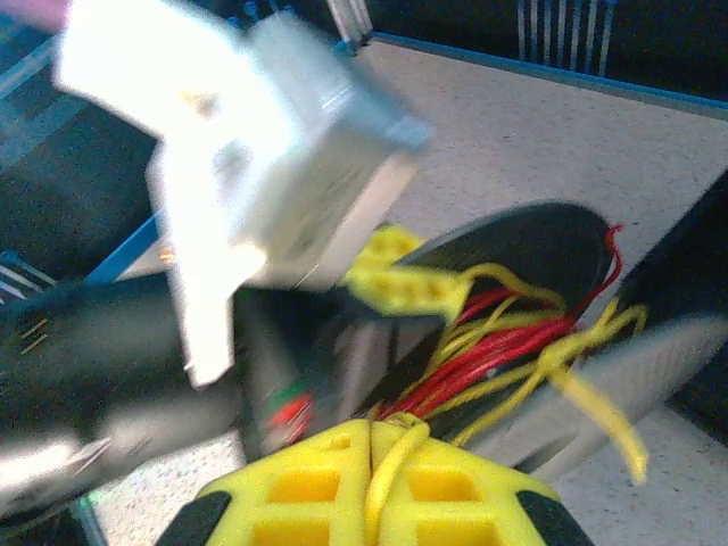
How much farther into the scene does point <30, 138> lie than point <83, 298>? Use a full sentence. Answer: Along the optical axis, point <30, 138> is offset behind point <83, 298> by 0.419 meters.
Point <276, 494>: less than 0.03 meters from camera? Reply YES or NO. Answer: NO.
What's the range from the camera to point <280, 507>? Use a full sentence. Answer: From where the picture was taken, point <280, 507> is about 0.059 meters away.
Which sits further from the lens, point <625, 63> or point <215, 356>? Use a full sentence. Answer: Of point <215, 356> and point <625, 63>, the one with the larger depth is point <625, 63>.
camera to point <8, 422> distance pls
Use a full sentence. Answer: Point <8, 422> lies at roughly 0.104 meters from the camera.
